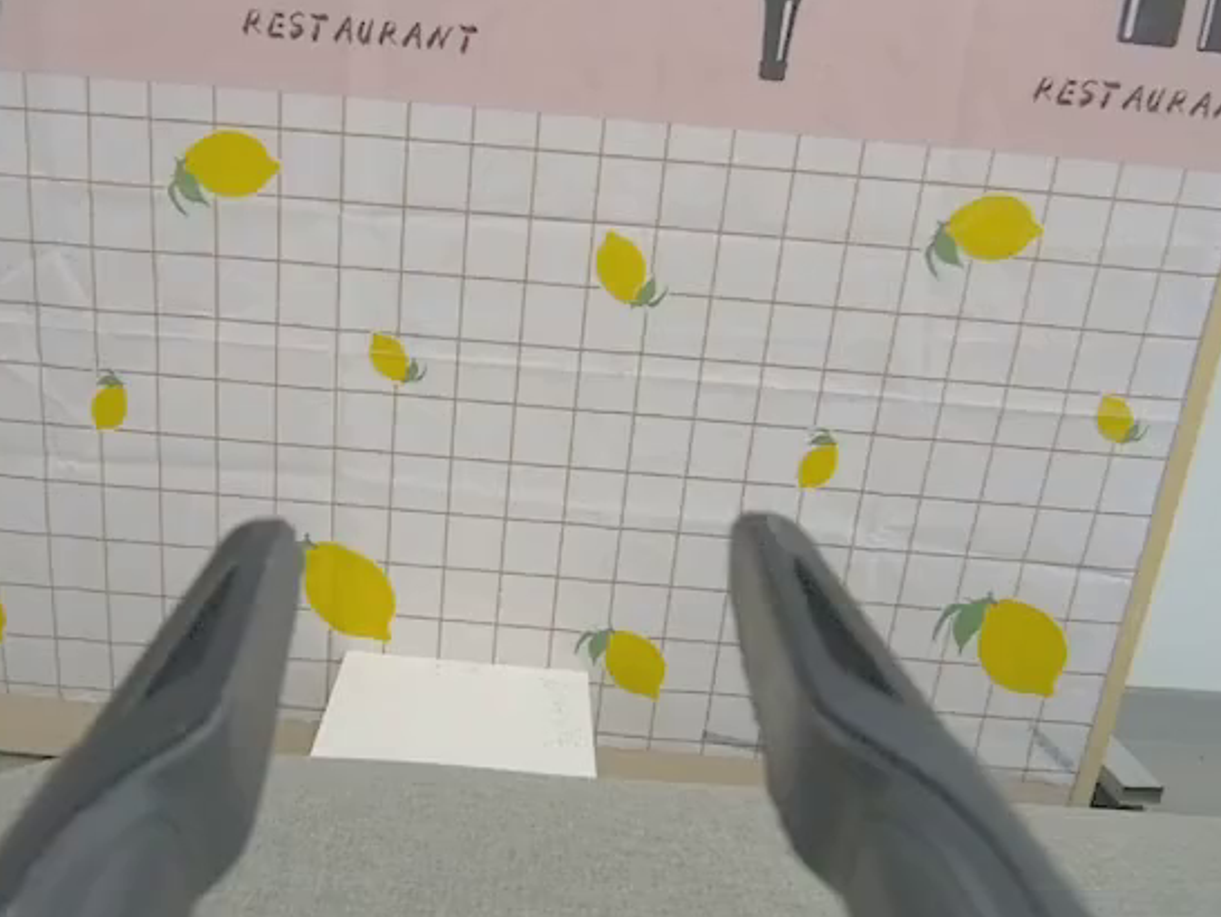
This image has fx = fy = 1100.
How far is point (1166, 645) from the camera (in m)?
1.140
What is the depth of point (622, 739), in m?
1.019
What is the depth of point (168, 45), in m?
0.837
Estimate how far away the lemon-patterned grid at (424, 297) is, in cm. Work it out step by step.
Real size ≈ 46.9 cm
Endpoints: (393, 650), (442, 107)
Apparent size = √((442 − 393)² + (650 − 107)²) = 545 px
Depth = focal length × real size ÷ apparent size = 1100 × 46.9 ÷ 545 = 94.7 cm
